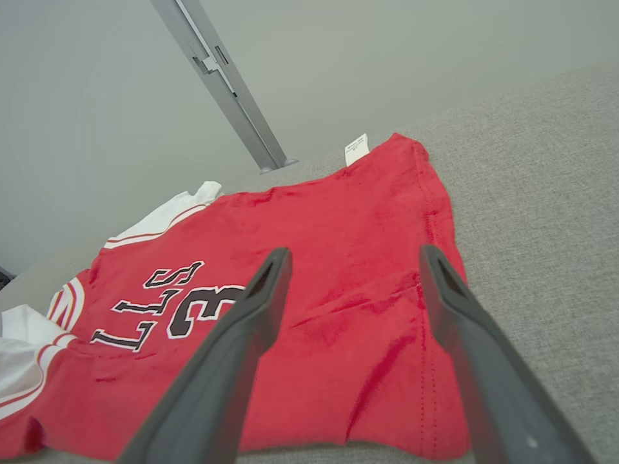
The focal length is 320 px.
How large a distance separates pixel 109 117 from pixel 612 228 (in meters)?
0.889

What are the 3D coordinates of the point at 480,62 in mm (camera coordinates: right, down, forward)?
(335, -334, 590)

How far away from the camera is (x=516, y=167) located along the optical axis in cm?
22.9

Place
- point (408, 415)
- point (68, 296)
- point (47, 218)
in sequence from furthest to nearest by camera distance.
point (47, 218)
point (68, 296)
point (408, 415)

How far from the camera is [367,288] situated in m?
0.189

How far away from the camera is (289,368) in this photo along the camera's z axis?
0.599ft

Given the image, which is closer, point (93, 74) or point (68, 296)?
point (68, 296)

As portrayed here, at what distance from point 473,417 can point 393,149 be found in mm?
248

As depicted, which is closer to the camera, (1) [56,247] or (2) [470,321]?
(2) [470,321]

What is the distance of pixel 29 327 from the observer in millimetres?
298

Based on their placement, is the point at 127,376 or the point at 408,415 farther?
the point at 127,376

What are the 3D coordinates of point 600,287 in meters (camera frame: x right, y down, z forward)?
(0.148, 0.028, 0.145)

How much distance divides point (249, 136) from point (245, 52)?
0.177 m

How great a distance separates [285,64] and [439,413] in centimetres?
66.1

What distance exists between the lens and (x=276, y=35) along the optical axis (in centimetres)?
60.5

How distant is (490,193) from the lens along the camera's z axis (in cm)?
22.0

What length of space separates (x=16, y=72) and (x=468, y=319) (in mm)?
971

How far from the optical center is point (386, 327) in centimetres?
16.4

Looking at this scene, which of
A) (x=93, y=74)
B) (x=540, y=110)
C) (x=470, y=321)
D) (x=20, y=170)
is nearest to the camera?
(x=470, y=321)

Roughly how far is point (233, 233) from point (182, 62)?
20.05 inches

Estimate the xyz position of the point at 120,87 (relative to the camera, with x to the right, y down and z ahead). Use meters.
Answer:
(-0.396, -0.305, 0.700)

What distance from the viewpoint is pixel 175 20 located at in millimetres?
607

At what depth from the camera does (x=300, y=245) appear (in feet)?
0.866
